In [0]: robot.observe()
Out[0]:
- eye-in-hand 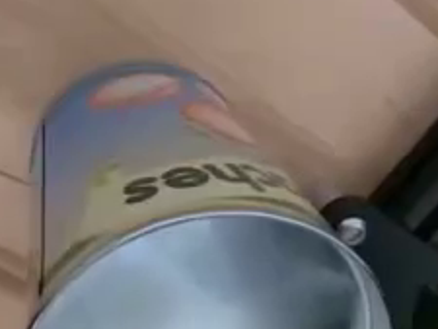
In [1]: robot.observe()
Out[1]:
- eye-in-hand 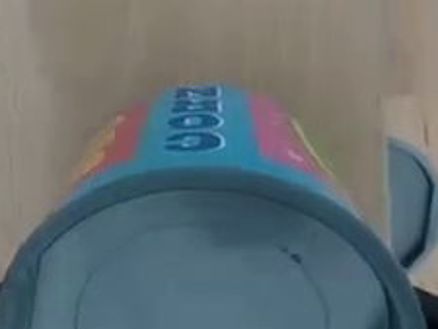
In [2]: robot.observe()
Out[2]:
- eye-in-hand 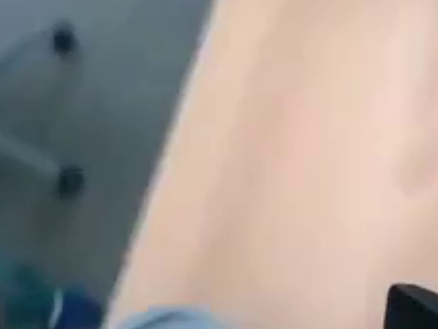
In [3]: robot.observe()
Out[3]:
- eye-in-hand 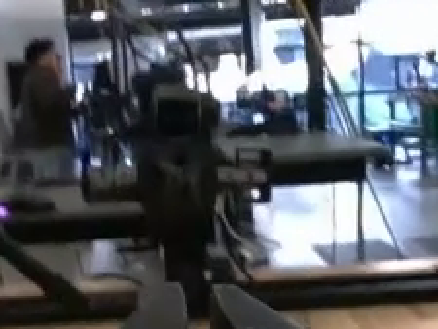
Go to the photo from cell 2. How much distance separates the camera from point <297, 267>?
Around 29.9 centimeters.

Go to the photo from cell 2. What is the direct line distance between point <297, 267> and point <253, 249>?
It's about 2.2 centimeters.

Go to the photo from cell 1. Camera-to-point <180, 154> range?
Close to 8.6 centimeters.

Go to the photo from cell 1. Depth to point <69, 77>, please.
I'd estimate 15.1 centimeters.

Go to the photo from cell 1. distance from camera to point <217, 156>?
Looks like 8.5 centimeters.

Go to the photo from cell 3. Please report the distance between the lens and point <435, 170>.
The camera is 664.3 centimeters from point <435, 170>.

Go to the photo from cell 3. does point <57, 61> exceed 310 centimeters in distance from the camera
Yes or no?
yes

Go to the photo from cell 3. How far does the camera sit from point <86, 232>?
Roughly 115.4 centimeters from the viewpoint.

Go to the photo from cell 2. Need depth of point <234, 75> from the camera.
34.3 centimeters from the camera.

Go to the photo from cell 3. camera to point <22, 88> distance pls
Looks like 510.0 centimeters.

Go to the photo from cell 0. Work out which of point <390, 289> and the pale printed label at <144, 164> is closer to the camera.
The closer one is the pale printed label at <144, 164>.

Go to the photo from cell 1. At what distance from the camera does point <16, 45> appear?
Roughly 15.0 centimeters.

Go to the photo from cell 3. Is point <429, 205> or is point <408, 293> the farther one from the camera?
Point <429, 205> is more distant.

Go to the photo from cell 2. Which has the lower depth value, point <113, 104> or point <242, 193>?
Should be point <242, 193>.

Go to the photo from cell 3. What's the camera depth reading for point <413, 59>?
Looks like 630.9 centimeters.

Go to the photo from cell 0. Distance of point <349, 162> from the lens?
Somewhere near 22.2 centimeters.

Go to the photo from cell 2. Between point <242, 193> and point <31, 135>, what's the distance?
Somewhere around 118.3 centimeters.

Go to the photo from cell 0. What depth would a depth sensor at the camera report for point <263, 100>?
The camera is 20.6 centimeters from point <263, 100>.

